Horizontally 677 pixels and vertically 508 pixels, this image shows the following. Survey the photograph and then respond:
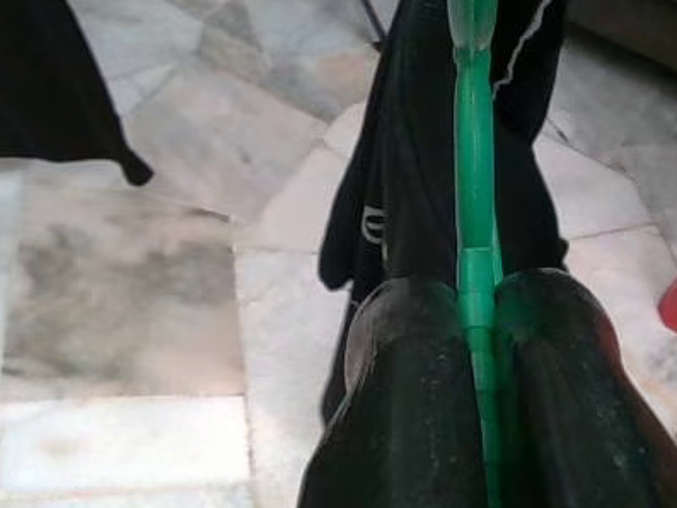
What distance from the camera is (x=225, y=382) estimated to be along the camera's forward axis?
93.1 centimetres

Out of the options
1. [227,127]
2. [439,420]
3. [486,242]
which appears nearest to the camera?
[439,420]

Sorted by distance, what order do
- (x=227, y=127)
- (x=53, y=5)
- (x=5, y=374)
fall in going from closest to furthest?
(x=53, y=5) → (x=5, y=374) → (x=227, y=127)

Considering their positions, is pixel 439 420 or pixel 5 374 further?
pixel 5 374

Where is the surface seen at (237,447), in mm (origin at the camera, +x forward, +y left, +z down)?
(880, 123, 242)

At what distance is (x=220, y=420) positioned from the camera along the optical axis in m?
0.901

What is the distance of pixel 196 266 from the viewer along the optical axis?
1039 millimetres

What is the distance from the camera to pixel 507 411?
73mm

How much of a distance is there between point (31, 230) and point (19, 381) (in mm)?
251

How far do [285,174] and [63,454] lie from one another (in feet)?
1.664

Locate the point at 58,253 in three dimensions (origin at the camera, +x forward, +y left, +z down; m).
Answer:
(1.075, 0.407, 0.000)

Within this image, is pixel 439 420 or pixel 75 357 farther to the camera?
pixel 75 357

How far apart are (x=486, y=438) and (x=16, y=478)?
3.097ft

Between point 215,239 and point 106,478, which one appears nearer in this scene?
point 106,478

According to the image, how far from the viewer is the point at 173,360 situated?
3.139 feet

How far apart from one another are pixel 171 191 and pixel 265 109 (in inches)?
8.68

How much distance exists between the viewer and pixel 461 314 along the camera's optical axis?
8.9cm

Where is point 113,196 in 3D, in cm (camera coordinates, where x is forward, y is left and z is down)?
(113.0, 34.6, -8.8)

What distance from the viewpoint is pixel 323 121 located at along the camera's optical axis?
1.188 meters

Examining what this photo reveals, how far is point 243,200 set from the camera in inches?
43.47

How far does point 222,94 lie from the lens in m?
1.246

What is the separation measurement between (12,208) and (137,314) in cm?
29.9

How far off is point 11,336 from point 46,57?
379 mm
